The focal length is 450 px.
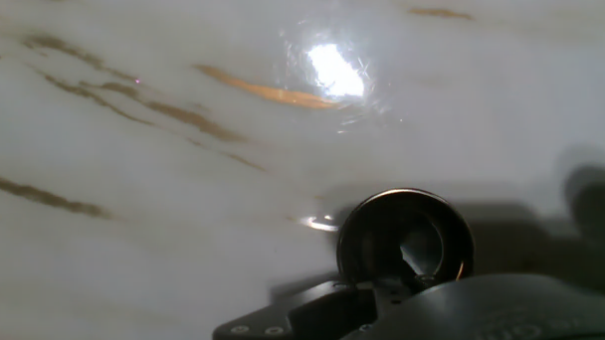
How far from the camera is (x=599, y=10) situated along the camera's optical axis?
201 mm

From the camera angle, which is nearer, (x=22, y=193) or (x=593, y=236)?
(x=593, y=236)

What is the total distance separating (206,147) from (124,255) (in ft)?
0.220

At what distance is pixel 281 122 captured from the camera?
21.5cm

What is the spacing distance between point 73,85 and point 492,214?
20.9 centimetres

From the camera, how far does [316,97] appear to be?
213 millimetres

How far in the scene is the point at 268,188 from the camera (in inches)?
8.55

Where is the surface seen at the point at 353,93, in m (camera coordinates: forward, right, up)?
(0.211, 0.024, 0.036)

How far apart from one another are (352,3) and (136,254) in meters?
0.159

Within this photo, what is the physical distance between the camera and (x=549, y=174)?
0.206 m

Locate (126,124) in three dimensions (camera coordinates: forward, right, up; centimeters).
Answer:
(22.1, -8.5, 2.2)

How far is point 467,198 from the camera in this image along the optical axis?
21.0 centimetres

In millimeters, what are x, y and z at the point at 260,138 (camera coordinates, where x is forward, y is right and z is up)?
(216, -20, 15)

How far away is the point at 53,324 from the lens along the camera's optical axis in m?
0.230

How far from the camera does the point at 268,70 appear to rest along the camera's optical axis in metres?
0.214

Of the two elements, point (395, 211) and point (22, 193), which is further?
point (22, 193)

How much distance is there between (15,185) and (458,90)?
0.720 feet

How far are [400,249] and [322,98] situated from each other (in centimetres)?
7.9

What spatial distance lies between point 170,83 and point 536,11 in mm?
173

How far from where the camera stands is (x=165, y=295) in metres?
0.224
